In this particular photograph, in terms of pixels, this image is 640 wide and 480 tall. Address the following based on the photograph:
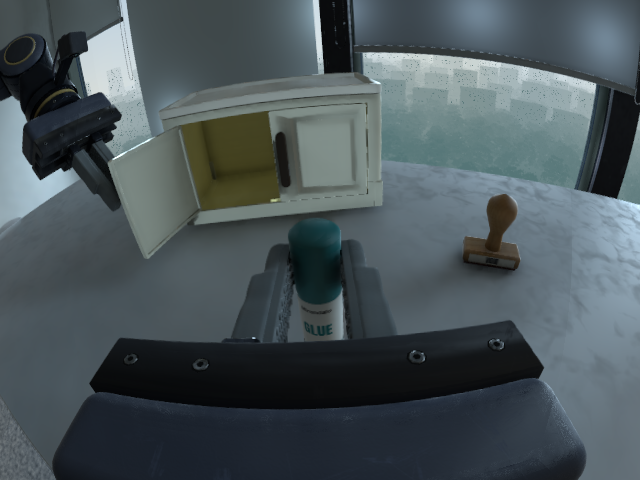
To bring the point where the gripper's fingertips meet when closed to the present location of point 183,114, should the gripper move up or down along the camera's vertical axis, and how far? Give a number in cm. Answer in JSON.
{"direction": "up", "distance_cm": 15.1}

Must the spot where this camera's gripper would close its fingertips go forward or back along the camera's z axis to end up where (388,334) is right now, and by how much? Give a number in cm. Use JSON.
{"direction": "back", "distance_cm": 7.0}

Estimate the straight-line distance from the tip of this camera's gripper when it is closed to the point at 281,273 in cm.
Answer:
3.4

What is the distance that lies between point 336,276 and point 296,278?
2.0cm

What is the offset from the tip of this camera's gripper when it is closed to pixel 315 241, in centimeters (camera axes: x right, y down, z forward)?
(0.0, -0.9, -2.3)

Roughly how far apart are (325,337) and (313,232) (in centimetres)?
6.6

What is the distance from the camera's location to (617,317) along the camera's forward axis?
0.214 metres

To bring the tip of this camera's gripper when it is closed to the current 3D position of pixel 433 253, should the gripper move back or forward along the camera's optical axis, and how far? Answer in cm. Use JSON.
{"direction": "forward", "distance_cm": 16.1}

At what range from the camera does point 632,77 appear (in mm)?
605

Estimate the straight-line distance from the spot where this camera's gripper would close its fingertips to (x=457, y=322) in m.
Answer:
0.155

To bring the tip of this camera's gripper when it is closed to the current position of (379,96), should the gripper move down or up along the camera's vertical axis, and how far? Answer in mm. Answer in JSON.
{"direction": "up", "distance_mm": 170}

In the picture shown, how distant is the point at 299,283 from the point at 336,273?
19 millimetres

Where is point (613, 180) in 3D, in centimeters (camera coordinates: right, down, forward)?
(112.6, -22.8, 85.3)

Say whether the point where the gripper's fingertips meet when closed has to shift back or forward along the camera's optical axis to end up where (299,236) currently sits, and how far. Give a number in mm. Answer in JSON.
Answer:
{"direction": "back", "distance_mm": 19}

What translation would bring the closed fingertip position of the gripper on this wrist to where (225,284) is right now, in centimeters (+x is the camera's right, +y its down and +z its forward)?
(-9.2, 3.5, 14.4)

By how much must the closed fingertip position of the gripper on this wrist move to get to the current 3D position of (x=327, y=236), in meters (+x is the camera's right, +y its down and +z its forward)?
(0.005, -0.011, -0.020)

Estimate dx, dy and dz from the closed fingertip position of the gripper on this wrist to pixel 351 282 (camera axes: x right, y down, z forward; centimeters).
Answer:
(1.4, 0.7, -4.1)

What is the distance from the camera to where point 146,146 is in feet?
0.954

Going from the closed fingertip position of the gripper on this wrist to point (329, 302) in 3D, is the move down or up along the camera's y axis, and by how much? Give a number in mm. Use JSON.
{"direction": "down", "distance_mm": 22}

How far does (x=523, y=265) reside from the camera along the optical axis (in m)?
0.294
